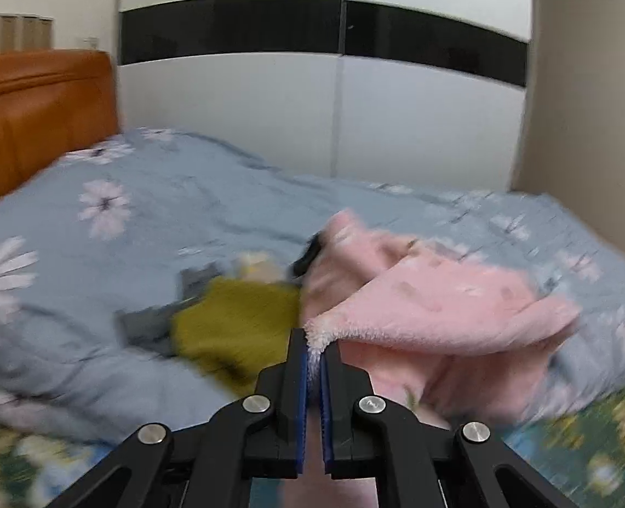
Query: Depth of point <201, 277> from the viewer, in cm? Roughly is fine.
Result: 67cm
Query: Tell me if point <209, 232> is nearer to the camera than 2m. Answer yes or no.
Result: Yes
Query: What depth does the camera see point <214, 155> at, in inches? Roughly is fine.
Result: 43in
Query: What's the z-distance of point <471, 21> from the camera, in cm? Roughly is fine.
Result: 120cm
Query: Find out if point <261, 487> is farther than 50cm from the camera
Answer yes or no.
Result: No
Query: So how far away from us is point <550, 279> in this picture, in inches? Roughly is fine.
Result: 29in
